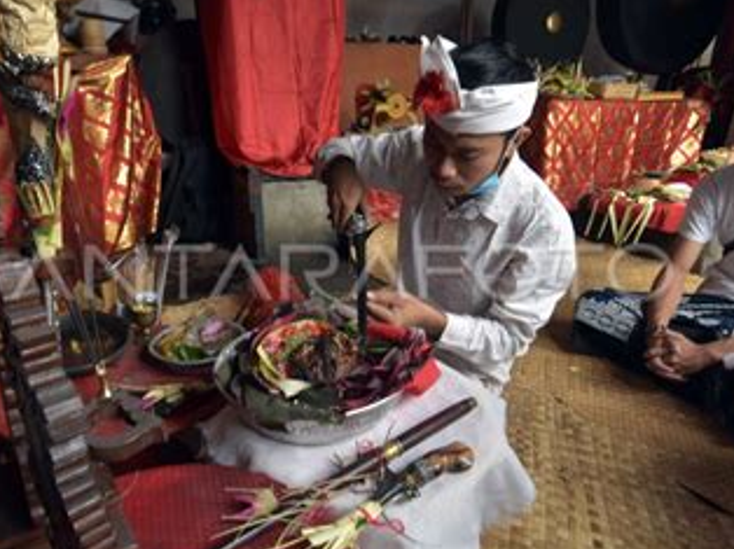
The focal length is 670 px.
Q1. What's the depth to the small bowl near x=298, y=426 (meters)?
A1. Approximately 1.054 m.

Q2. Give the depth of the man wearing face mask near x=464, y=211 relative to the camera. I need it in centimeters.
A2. Approximately 153.3 cm.

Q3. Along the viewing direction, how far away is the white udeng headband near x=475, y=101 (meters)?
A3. Approximately 1.311 m.

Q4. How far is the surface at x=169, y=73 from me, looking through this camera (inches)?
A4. Approximately 124.2 in.

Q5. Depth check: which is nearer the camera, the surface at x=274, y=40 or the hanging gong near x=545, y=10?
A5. The surface at x=274, y=40.

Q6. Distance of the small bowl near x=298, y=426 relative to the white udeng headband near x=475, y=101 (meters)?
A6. Approximately 0.717 m.

